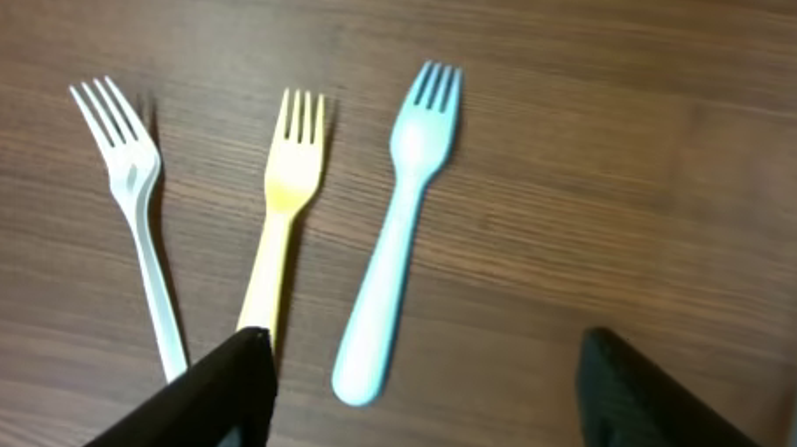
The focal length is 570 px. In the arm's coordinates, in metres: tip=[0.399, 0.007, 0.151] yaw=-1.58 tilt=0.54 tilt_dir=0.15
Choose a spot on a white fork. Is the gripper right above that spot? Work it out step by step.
White fork: pixel (128, 149)
Spot straight below the gripper: (461, 255)
Error right in the image ≈ -0.159 m
Error up in the image ≈ 0.047 m
Image right, in the arm's axes = (cos(yaw), sin(yaw)) = (cos(-1.58), sin(-1.58)) = (-0.009, -1.000)
Image up, in the arm's axes = (-sin(yaw), cos(yaw)) = (1.000, -0.009)
Move = error right × image right + error up × image up = -0.159 × (-0.009, -1.000) + 0.047 × (1.000, -0.009) = (0.048, 0.159) m
Target = tip + move = (0.399, 0.007) + (0.048, 0.159) = (0.447, 0.166) m
Length of the move = √(0.048² + 0.159²) = 0.166 m
Lined up (within 0.02 m)? 0.166 ≥ 0.02, so no
